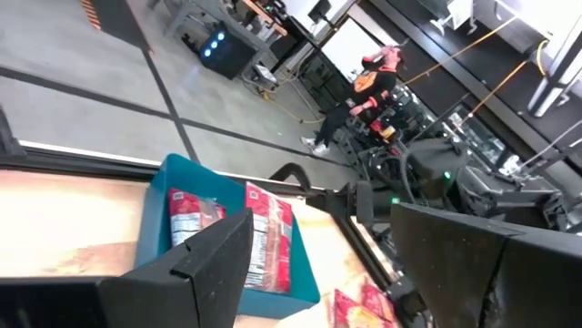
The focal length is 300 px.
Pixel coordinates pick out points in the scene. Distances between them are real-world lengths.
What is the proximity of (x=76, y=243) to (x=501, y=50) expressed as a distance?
4223 mm

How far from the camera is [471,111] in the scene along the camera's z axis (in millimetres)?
3360

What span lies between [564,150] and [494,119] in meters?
0.709

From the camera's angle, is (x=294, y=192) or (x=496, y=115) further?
(x=496, y=115)

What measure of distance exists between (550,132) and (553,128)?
44 mm

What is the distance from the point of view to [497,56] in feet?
10.943

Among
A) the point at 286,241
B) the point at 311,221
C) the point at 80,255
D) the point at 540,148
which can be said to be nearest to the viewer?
the point at 80,255

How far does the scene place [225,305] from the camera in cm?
7.8

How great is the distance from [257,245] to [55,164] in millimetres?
279

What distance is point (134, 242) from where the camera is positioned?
38.1cm

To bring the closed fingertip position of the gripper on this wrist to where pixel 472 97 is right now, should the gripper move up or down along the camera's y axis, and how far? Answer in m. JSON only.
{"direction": "up", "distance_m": 0.809}

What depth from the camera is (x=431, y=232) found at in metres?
0.078

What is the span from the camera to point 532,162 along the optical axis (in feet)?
10.224

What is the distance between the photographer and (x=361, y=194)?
0.471 m

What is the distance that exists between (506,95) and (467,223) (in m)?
4.054

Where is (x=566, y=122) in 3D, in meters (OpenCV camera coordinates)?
(2.855, -0.448, 3.045)

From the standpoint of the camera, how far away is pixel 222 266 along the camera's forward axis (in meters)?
0.076

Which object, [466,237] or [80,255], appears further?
[80,255]

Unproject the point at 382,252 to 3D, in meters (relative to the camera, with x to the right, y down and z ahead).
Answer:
(0.268, 0.263, 0.886)

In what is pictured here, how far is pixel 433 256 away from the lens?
7.8cm

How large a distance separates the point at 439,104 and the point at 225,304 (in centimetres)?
388.7

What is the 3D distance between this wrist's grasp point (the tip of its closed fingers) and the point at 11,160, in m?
0.383

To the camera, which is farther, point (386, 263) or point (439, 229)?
point (386, 263)

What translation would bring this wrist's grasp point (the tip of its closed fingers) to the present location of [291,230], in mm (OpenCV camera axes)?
(-14, 95, 415)

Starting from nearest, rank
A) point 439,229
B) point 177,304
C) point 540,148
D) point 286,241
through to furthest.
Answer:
point 177,304 → point 439,229 → point 286,241 → point 540,148

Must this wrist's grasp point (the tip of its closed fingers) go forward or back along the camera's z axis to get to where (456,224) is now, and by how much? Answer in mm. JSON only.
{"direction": "back", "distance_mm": 38}

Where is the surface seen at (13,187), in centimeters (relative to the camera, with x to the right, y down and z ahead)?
(-30.6, 2.4, 31.8)
